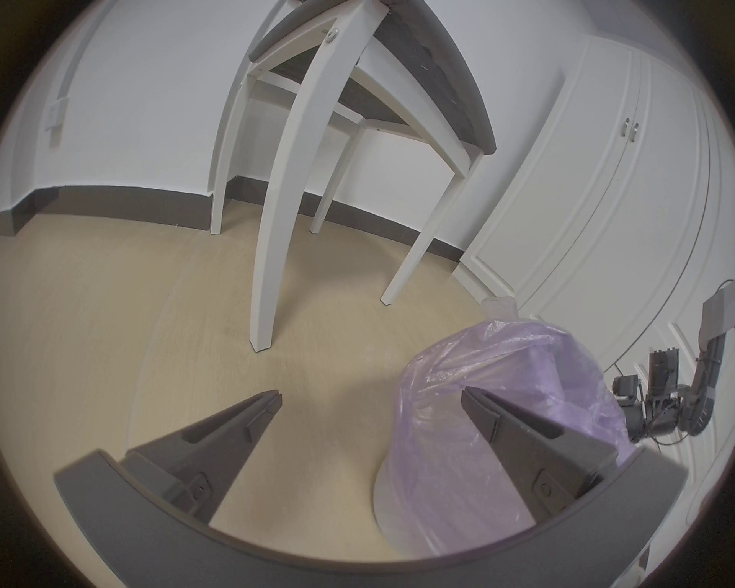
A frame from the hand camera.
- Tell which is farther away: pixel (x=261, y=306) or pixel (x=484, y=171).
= pixel (x=484, y=171)
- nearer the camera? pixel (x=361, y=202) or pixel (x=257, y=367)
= pixel (x=257, y=367)
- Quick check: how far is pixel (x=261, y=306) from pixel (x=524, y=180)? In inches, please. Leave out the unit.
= 43
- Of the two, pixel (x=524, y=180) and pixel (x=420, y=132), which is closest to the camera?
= pixel (x=420, y=132)
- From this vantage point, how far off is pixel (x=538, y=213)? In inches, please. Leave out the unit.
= 24
